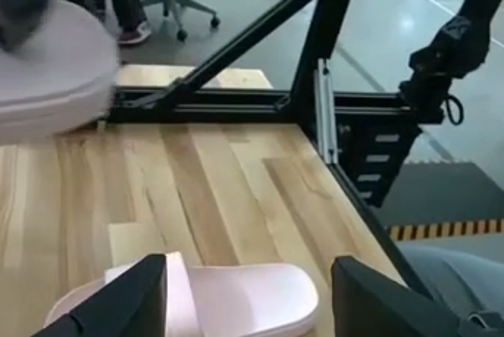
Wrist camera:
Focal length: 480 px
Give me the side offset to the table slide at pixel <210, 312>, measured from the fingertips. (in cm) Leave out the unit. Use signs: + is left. 1.3
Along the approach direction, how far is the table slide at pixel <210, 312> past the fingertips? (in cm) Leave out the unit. 26.2
